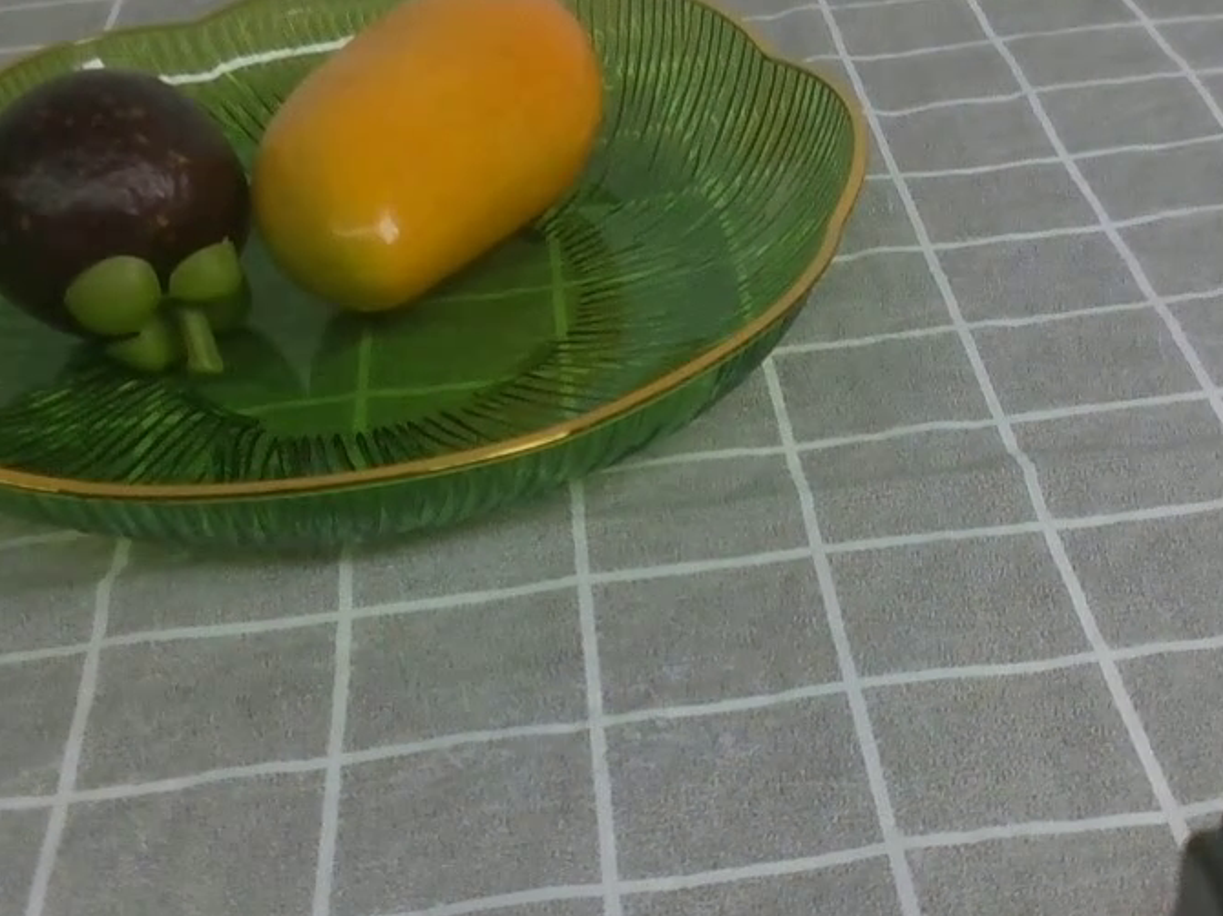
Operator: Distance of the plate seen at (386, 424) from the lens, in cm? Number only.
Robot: 38.0
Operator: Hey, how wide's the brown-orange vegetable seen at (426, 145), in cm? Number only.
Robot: 6.1
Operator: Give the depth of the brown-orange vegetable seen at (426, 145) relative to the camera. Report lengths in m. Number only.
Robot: 0.386
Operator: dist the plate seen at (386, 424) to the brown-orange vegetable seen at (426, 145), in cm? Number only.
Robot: 6.6
